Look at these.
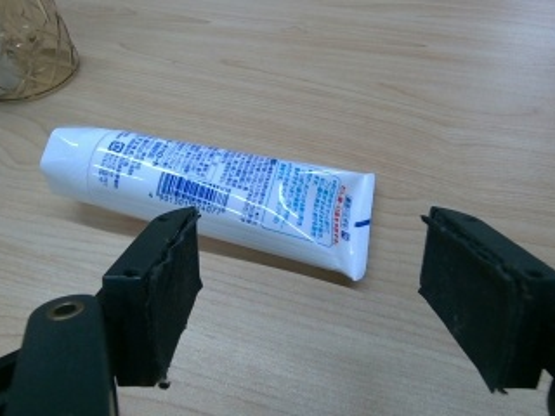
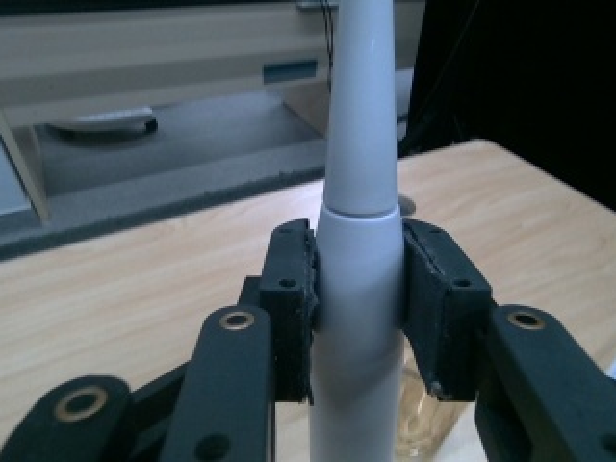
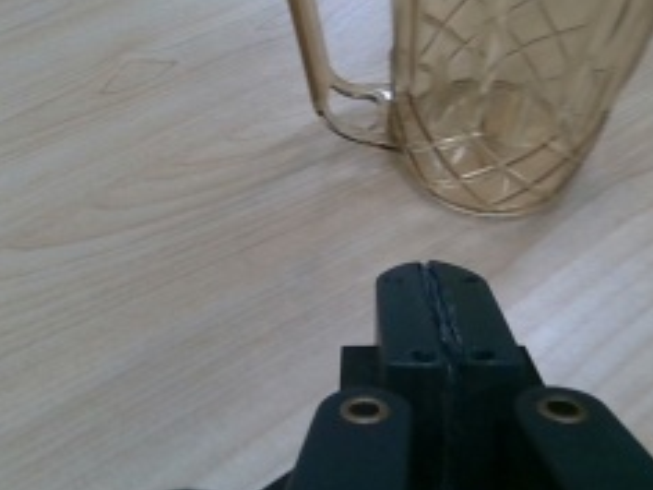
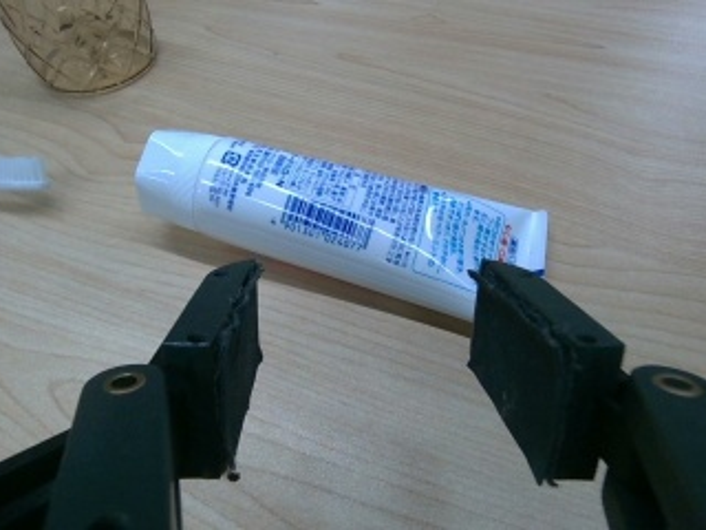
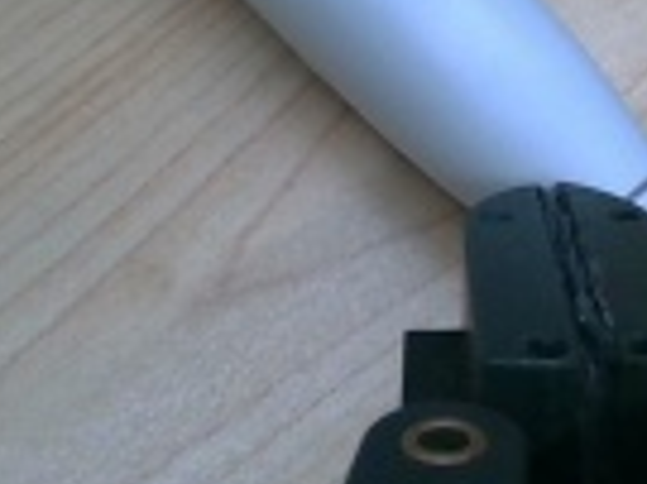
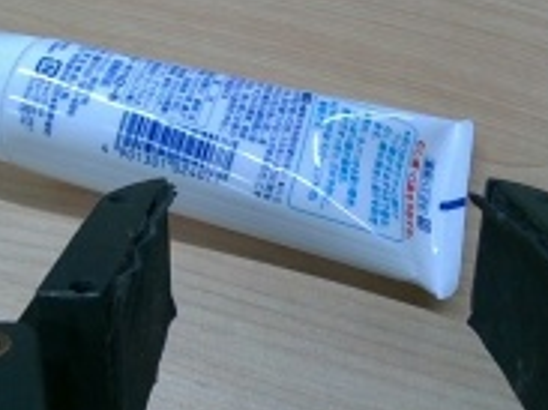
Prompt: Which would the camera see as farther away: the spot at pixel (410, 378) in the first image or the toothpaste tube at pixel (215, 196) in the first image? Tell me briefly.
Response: The toothpaste tube at pixel (215, 196) in the first image, it's more distant.

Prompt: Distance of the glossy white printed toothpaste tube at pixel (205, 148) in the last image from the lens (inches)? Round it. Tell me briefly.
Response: Roughly 7 inches from the viewpoint.

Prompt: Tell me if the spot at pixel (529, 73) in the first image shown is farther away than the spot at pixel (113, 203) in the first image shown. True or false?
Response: True

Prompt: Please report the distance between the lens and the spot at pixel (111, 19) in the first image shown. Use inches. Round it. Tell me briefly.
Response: Depth: 13 inches.

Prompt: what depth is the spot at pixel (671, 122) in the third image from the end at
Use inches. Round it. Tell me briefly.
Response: It's roughly 10 inches from the lens.

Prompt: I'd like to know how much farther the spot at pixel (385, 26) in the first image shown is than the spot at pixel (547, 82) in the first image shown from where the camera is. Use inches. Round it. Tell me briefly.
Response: 2 inches, approximately.

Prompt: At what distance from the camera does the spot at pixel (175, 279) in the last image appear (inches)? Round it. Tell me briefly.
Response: I'd estimate 7 inches.

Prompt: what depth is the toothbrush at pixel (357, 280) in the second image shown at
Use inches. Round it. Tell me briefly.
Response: Approximately 4 inches.

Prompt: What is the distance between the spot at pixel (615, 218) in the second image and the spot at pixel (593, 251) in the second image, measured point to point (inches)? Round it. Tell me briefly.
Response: They're about 3 inches apart.

